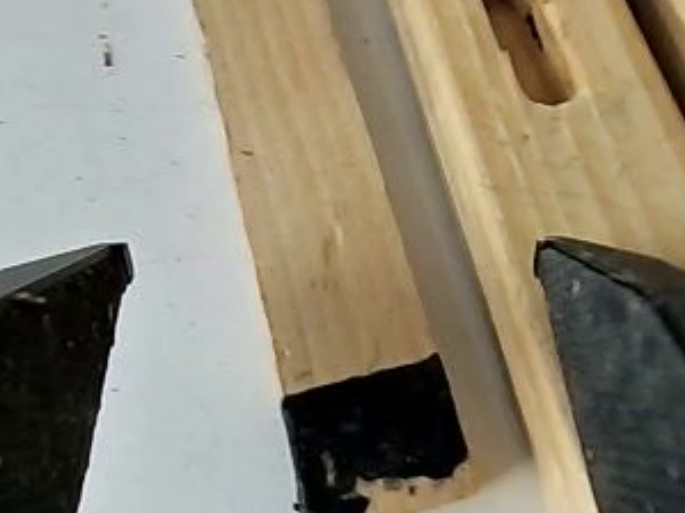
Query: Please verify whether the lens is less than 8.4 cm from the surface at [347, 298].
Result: no
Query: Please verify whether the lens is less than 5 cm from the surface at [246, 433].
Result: no
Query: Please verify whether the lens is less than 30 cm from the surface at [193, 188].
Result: yes
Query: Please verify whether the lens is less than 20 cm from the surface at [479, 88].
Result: yes
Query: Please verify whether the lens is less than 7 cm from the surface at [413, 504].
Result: no
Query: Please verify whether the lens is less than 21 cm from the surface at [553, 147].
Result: yes
